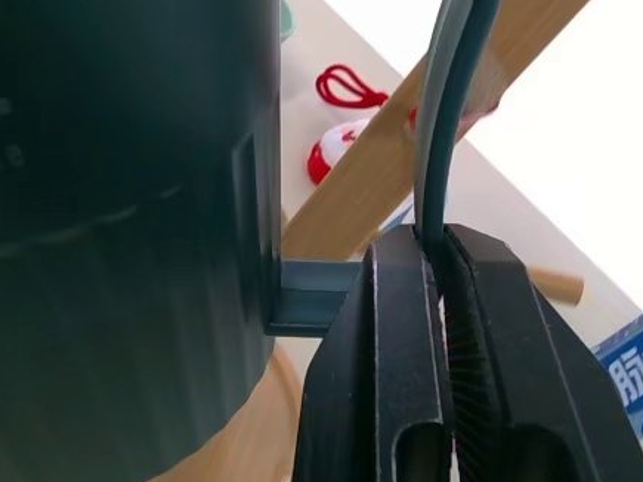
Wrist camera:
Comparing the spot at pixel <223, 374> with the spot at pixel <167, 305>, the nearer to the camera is the spot at pixel <167, 305>.
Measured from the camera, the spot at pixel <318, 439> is 6cm away.
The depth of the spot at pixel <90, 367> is 8cm.
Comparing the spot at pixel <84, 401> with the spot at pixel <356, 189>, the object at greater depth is the spot at pixel <356, 189>.
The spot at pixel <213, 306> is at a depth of 9cm.
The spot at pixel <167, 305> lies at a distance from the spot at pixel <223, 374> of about 3cm.
